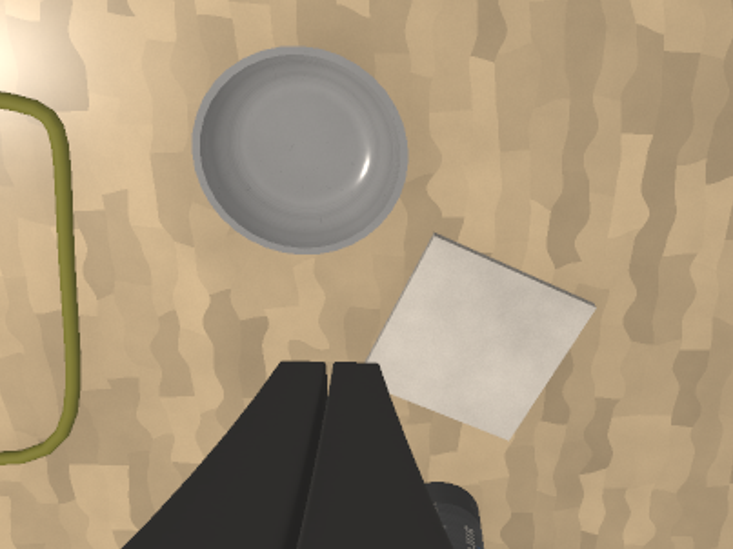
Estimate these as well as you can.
How much distance separates the camera from the surface at (x=482, y=462) in centimeters? Answer: 36.7 centimetres
Which is the more distant of the surface at (x=335, y=206) and the surface at (x=160, y=415)? Answer: the surface at (x=160, y=415)
distance camera the tile at (x=475, y=337)
(Unit: centimeters) Answer: 33.2 centimetres
the depth at the bowl at (x=299, y=149) in centimeters? Answer: 29.8 centimetres
farther from camera: the surface at (x=615, y=162) or the surface at (x=4, y=511)? Answer: the surface at (x=4, y=511)
The surface at (x=188, y=251) is how far from the camera in centimeters? Answer: 32.4 centimetres
